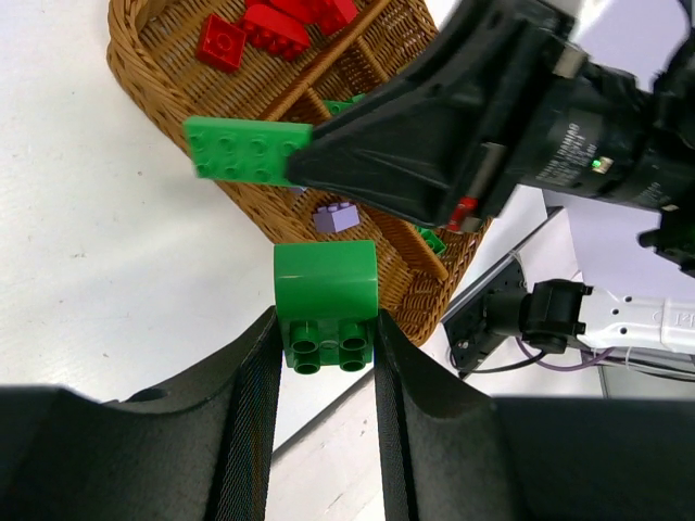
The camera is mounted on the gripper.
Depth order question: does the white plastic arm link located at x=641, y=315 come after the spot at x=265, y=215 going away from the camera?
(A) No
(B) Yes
B
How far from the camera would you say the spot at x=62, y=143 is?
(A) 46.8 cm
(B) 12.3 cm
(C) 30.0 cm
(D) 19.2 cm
C
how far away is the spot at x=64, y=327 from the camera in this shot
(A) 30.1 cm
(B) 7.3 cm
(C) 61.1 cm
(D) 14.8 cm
A
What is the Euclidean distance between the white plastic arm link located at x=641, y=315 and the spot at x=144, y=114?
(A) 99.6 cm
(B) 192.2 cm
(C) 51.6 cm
C
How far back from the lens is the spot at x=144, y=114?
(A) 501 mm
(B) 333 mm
B
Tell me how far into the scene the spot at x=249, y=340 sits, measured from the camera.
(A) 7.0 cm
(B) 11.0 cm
B
